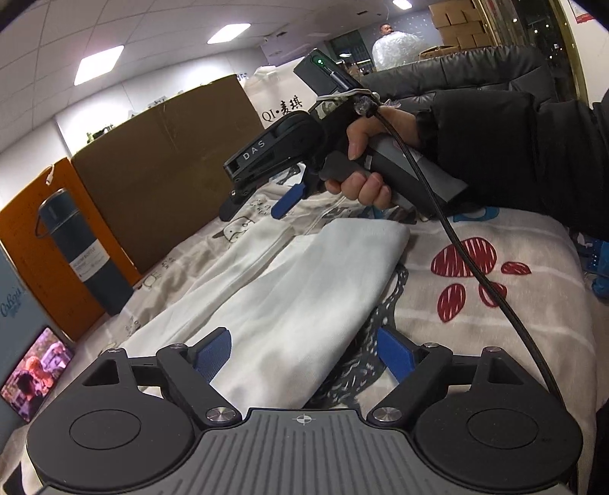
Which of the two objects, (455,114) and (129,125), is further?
(129,125)

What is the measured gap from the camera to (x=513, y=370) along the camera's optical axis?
0.232 ft

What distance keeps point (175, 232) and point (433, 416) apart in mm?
577

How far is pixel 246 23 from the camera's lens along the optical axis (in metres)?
3.305

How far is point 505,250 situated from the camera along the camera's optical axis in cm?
16.0

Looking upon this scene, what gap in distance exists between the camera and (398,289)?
181 millimetres

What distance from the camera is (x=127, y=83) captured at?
307.9 centimetres

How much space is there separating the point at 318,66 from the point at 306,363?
0.771 feet

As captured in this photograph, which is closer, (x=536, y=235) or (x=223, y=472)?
(x=223, y=472)

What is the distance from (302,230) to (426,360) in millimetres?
238

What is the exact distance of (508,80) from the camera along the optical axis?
0.965m

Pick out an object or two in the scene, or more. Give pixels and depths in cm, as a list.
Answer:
- printed sheet (495, 324): 12.5 cm

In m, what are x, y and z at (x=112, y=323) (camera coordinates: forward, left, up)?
(0.361, 0.303, -0.096)

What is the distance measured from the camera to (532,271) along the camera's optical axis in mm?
135

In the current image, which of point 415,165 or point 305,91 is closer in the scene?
point 415,165

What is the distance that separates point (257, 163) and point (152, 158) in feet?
1.271

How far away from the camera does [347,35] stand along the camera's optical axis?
16.715 feet

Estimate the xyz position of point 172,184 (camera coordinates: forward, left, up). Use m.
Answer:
(0.516, 0.271, 0.156)
